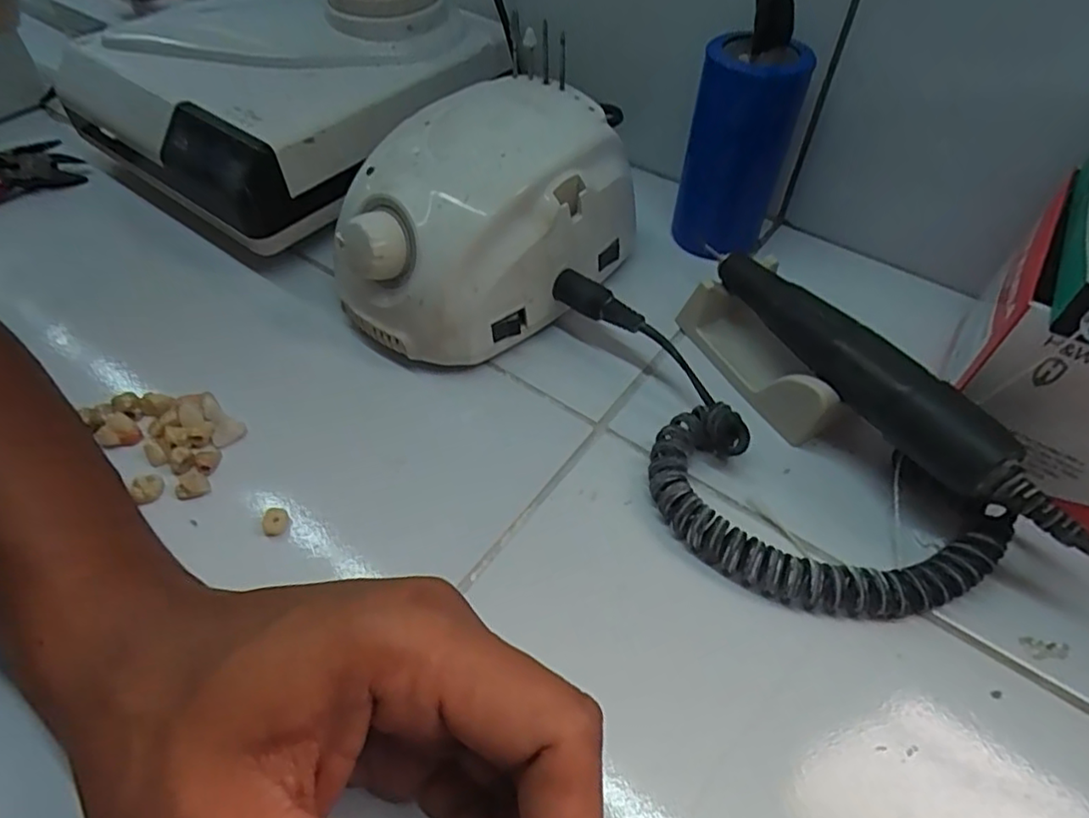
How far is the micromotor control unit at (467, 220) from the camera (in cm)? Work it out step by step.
Endpoints: (336, 225), (636, 223)
Actual size ≈ 14.4 cm
Size in the image = √((636 - 336)² + (225 - 223)²) = 300 px
Focal length ≈ 620 px
Distance from the camera = focal length · actual size / size in the image = 620 · 14.4 / 300 = 29.8 cm
